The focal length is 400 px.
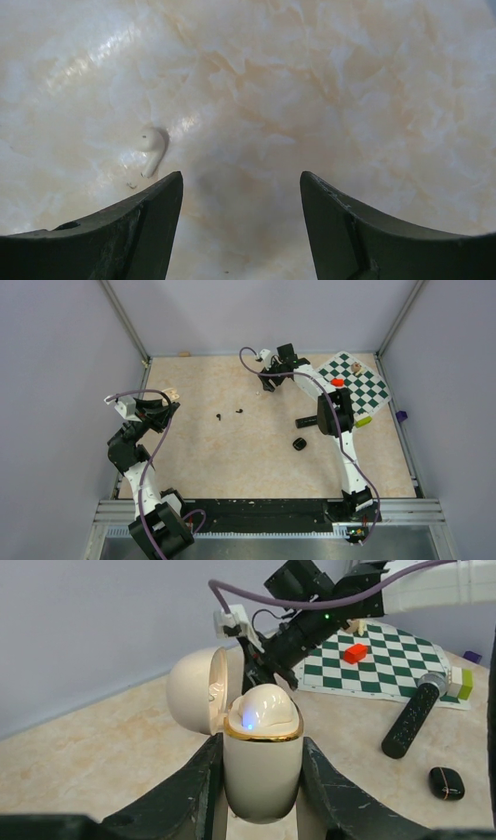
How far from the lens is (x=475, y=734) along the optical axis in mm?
677

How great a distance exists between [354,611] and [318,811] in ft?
1.520

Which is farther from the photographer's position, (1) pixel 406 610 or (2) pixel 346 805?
(1) pixel 406 610

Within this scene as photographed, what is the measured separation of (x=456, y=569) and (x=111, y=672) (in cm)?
56.7

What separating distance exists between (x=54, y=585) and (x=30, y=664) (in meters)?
0.128

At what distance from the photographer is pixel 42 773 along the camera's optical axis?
56.7cm

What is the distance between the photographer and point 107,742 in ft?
2.033

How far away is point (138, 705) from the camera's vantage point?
0.695 meters

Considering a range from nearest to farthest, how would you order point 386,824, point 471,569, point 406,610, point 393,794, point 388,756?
1. point 386,824
2. point 471,569
3. point 406,610
4. point 393,794
5. point 388,756

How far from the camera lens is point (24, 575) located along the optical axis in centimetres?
56.0

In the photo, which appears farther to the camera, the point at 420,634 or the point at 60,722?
the point at 420,634

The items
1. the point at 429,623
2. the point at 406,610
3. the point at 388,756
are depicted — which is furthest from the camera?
the point at 429,623

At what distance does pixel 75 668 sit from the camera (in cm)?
67.7

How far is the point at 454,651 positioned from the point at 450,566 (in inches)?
22.88

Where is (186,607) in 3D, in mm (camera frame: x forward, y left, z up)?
(774, 119, 177)

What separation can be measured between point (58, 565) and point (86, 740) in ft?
0.855

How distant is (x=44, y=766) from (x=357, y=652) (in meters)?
0.609

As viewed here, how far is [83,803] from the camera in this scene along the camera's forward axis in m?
0.529

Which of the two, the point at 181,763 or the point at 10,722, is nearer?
the point at 181,763

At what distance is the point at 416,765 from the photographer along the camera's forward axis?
2.009 ft

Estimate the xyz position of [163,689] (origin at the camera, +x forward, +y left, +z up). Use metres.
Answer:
(0.738, 0.154, 0.020)

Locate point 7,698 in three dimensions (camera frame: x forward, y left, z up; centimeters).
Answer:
(62.5, 36.8, 0.3)

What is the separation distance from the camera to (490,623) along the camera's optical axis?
88.0 cm
